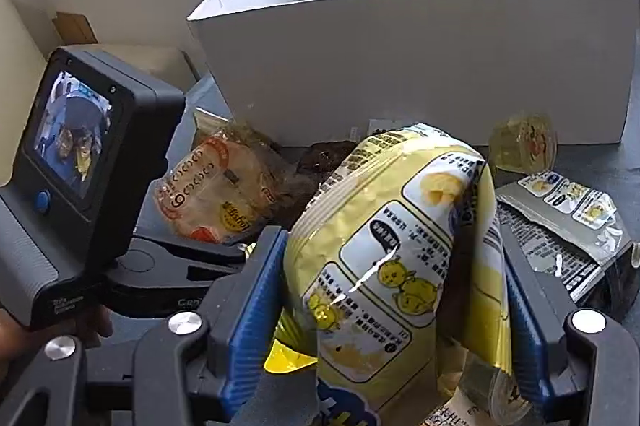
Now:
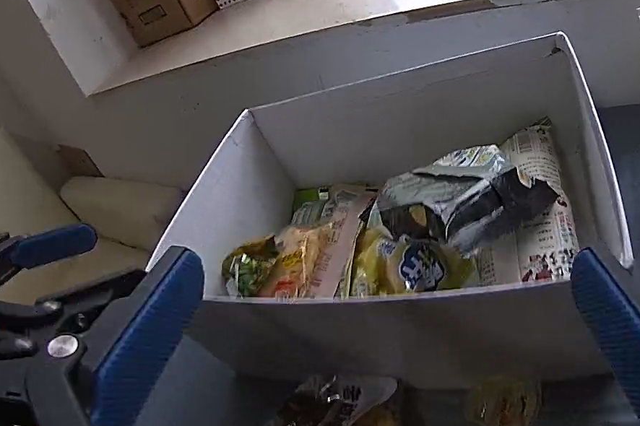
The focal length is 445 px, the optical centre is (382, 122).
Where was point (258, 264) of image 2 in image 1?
hidden
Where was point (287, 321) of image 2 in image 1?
[343, 26]
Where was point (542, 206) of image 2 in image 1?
out of view
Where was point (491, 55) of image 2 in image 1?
out of view
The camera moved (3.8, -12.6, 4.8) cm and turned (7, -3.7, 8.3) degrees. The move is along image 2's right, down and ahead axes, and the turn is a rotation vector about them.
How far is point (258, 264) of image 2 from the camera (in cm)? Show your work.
In image 1: hidden, so can't triangulate
Estimated depth ≈ 31.4 cm
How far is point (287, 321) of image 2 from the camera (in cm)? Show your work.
In image 1: (343, 26)
Lens distortion: too large to triangulate
Estimated depth ≈ 21.2 cm
